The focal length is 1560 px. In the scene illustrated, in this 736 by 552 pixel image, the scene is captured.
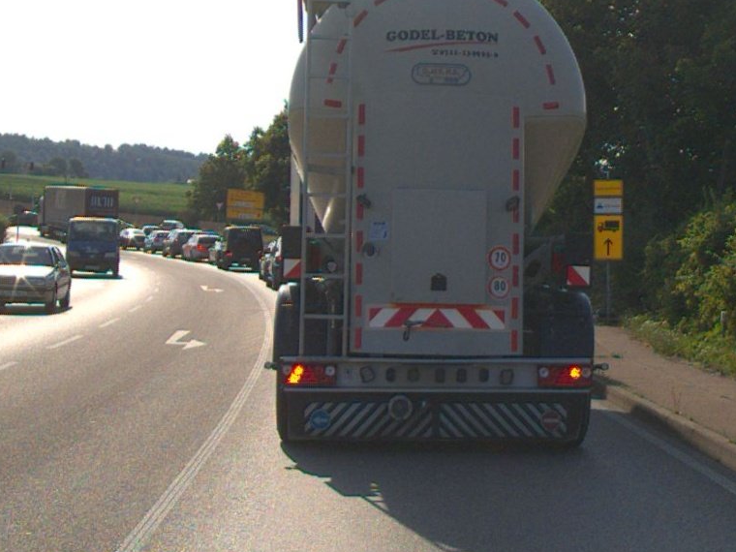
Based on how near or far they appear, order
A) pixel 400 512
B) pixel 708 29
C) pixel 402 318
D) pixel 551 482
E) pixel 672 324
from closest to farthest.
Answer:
1. pixel 400 512
2. pixel 551 482
3. pixel 402 318
4. pixel 672 324
5. pixel 708 29

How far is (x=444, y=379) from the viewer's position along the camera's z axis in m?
12.0

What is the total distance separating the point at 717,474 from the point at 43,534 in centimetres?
494

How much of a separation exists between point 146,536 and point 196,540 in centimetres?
33

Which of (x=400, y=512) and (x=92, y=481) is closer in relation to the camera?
(x=400, y=512)

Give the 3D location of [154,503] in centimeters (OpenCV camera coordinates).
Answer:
(-130, 132, 964)

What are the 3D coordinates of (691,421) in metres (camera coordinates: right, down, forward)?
(2.81, 1.20, 13.42)

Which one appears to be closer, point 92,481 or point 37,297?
point 92,481

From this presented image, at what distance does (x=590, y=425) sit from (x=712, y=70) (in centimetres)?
1880

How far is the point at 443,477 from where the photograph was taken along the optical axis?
1077cm

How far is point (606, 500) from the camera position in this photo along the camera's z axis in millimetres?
9902

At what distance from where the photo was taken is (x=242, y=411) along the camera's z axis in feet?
49.6

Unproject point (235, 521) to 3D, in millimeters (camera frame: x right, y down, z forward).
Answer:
(-751, 1329, 8982)

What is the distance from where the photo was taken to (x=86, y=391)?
55.7 feet

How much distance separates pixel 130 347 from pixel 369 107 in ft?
40.9

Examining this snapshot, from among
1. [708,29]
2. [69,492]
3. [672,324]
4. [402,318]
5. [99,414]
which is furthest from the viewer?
[708,29]

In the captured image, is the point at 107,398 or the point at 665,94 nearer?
the point at 107,398

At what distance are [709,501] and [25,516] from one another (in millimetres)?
4199

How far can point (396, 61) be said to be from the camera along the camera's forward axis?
12222 millimetres

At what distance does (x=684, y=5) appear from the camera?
3450 cm

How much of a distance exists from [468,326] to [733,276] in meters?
11.8

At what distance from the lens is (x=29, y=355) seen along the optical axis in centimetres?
2184

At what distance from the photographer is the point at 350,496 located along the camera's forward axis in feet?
32.8
